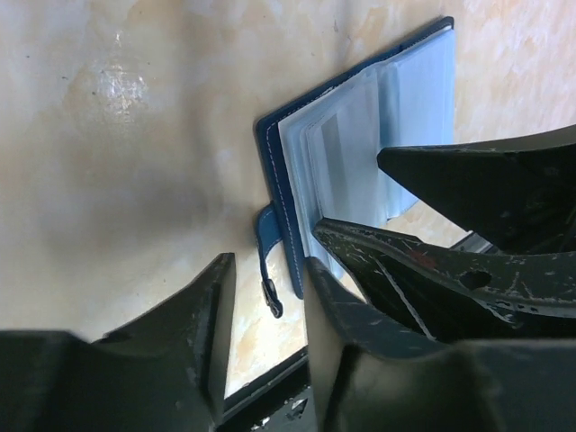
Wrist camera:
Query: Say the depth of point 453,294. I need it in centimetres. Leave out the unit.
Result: 13.4
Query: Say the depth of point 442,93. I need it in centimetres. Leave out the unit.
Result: 24.3
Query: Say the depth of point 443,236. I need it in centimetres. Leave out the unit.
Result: 34.8
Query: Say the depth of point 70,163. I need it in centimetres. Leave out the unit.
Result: 11.2
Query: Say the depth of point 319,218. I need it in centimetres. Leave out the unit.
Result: 19.1
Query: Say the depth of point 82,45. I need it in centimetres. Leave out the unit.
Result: 10.4
